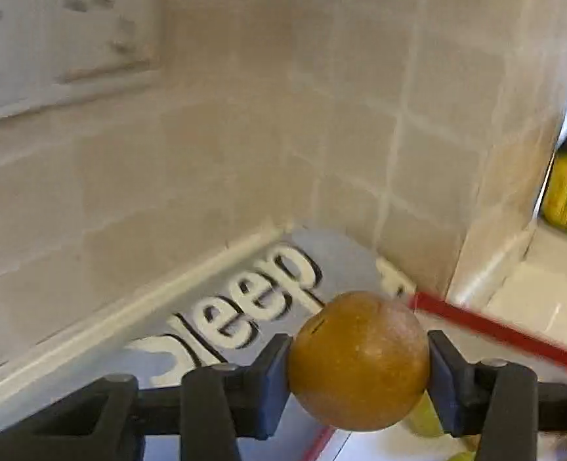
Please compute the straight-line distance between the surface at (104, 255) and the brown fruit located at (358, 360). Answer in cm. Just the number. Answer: 27.4
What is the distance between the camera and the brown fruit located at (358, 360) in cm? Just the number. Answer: 12.6
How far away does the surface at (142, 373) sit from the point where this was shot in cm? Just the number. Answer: 35.3
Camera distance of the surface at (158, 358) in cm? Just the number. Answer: 36.4
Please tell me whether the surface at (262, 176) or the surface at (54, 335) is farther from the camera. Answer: surface at (262, 176)
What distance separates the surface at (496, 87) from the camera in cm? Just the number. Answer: 29.8
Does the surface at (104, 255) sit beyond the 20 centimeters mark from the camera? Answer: yes
